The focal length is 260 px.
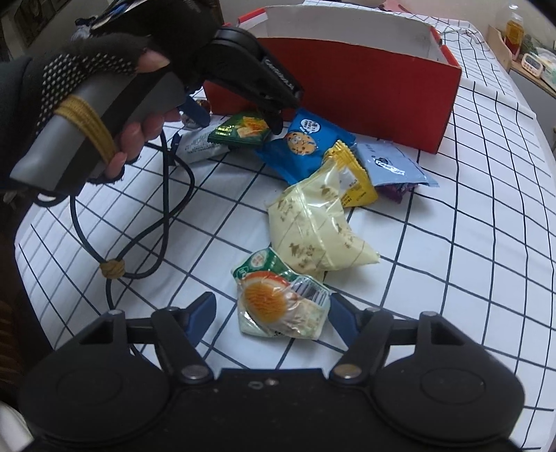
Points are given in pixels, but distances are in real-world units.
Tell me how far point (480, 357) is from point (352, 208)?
170 mm

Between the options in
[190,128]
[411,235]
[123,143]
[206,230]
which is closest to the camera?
[123,143]

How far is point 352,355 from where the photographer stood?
63mm

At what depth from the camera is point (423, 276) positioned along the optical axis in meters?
0.171

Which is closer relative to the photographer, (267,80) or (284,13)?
(267,80)

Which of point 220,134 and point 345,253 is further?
point 220,134

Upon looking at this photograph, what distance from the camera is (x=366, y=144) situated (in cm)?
21.9

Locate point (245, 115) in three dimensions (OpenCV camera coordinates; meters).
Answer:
(-0.029, -0.128, 0.255)

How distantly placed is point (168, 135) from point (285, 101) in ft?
0.633

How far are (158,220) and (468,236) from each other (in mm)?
281

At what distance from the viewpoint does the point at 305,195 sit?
0.171 metres

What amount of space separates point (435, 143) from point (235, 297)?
24.5 centimetres

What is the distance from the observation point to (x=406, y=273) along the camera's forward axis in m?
0.175

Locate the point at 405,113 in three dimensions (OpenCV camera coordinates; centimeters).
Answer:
(12.7, -11.8, 20.5)

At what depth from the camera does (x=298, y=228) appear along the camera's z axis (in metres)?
0.165

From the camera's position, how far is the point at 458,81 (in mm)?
151

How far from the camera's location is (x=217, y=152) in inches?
9.81

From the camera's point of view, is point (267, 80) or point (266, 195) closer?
point (267, 80)

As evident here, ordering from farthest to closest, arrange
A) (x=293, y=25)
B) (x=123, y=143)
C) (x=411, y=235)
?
(x=293, y=25)
(x=411, y=235)
(x=123, y=143)

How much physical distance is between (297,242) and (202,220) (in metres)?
0.098

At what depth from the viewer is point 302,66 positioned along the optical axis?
8.10 inches

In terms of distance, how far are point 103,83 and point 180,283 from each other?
0.154 metres

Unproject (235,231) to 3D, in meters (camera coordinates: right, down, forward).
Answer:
(-0.031, -0.004, 0.212)
